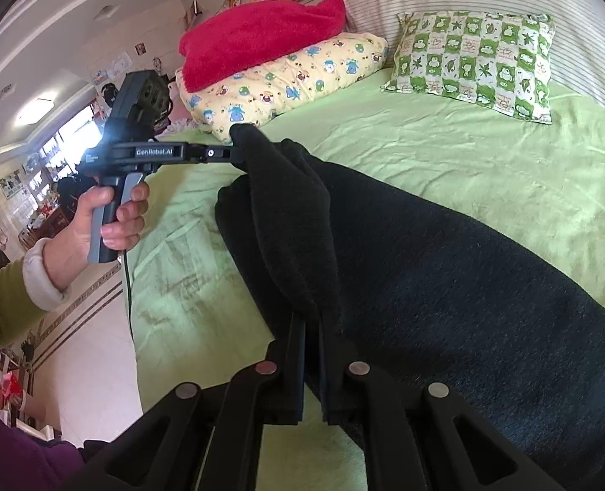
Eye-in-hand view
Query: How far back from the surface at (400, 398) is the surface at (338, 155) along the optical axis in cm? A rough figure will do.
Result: 25 cm.
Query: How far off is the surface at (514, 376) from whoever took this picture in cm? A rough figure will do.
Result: 8 cm.
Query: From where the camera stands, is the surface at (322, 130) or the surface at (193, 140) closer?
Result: The surface at (322, 130).
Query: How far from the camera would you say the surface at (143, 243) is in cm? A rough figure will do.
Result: 31 cm.
